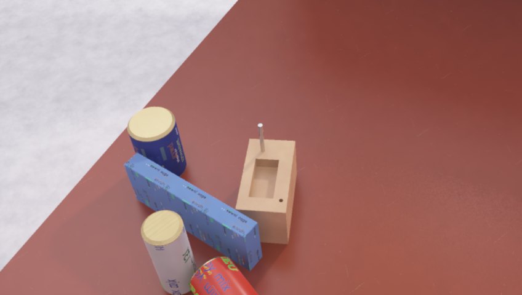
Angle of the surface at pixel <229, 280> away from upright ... 74°
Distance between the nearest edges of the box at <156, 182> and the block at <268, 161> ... 0.4cm
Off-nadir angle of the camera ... 42°
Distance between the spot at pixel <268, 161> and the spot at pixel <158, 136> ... 16.7cm
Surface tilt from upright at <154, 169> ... 90°
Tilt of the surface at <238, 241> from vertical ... 0°
